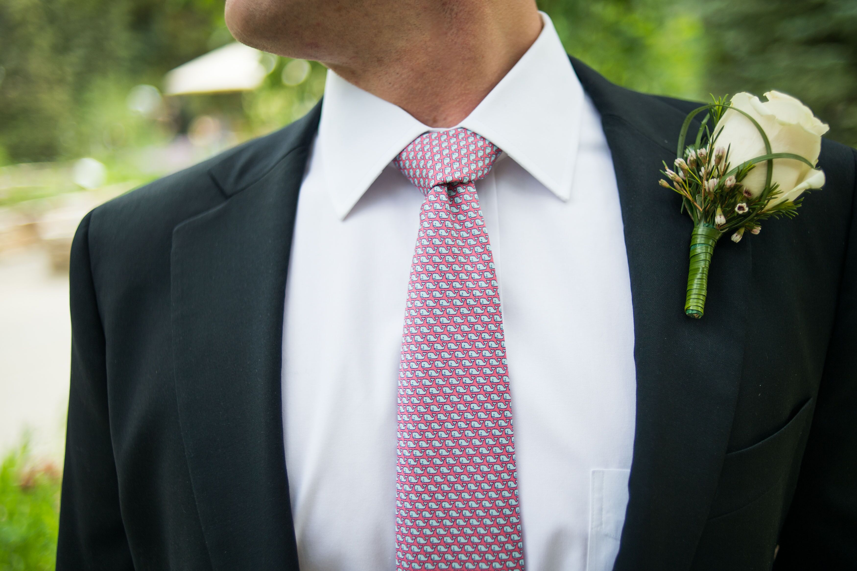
**Question:** wondering how long the tie knot is
Tell me briefly.
**Answer:** Somewhere around 5.7 centimetres.

**Question:** How big is the green ribbon stem wrap along its longest side? Tell me briefly.
**Answer:** Roughly 4.6 centimetres.

**Question:** How far do you reckon the shirt collar near (498, 118) is from the green ribbon stem wrap near (699, 267)? Answer in a sentence.
**Answer:** It's about 13.5 centimetres.

**Question:** what depth is the green ribbon stem wrap at
Tell me briefly.
**Answer:** About 35.8 centimetres.

